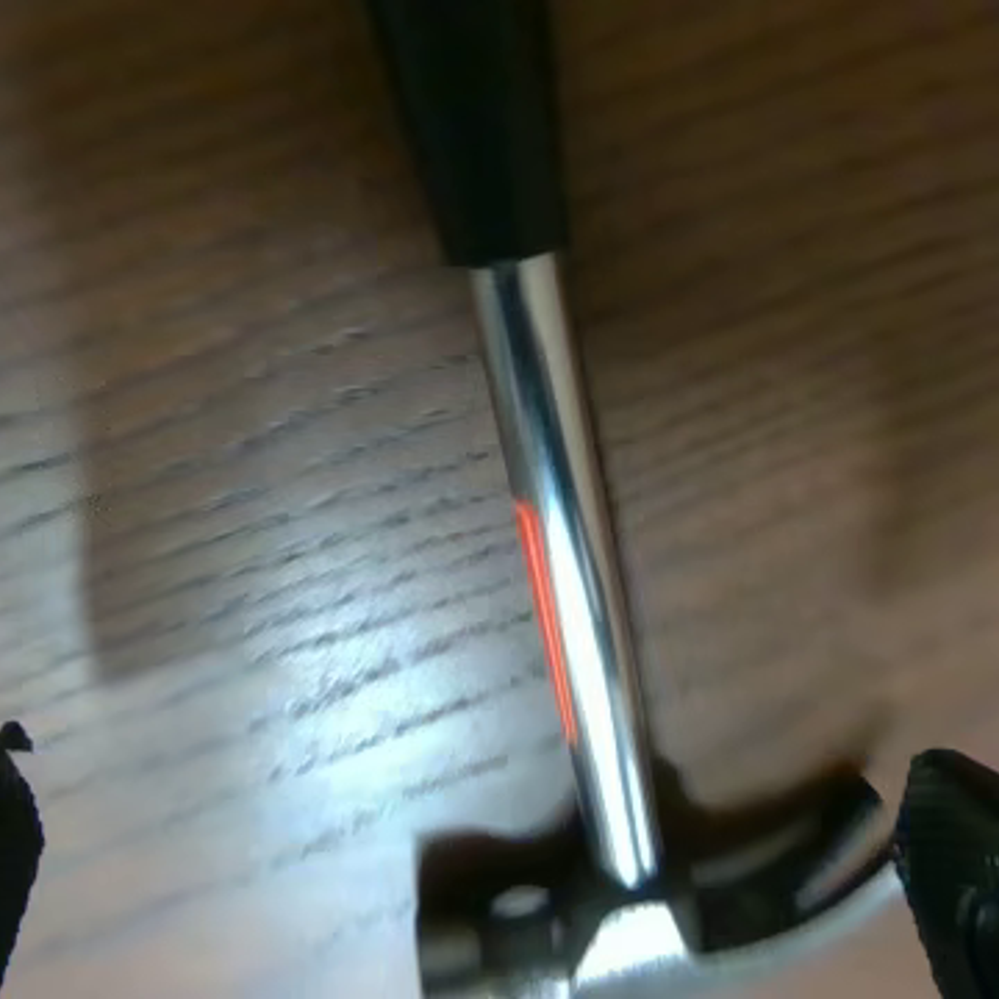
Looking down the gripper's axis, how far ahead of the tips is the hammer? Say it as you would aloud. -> One centimetre.
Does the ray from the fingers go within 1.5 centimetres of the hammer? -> No.
